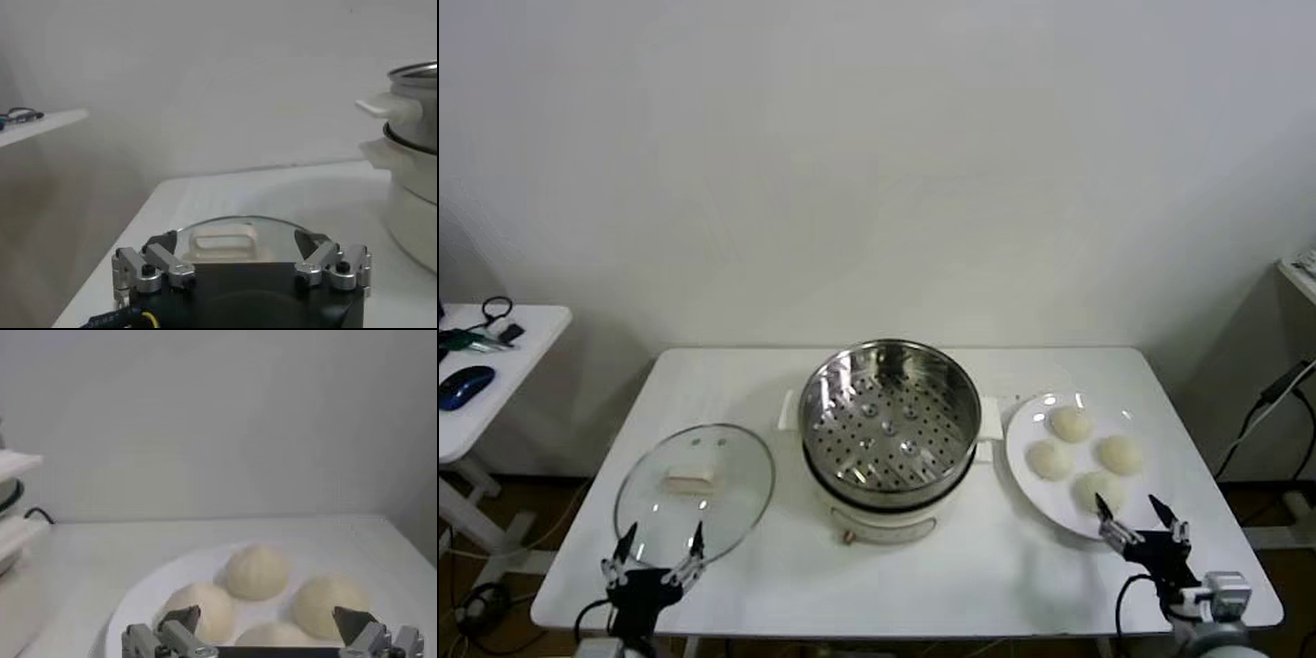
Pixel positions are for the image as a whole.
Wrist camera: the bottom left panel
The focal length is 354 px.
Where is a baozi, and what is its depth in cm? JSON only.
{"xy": [257, 569], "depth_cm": 43.0}
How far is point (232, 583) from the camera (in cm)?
43.9
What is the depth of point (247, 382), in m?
0.580
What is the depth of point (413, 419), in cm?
63.0
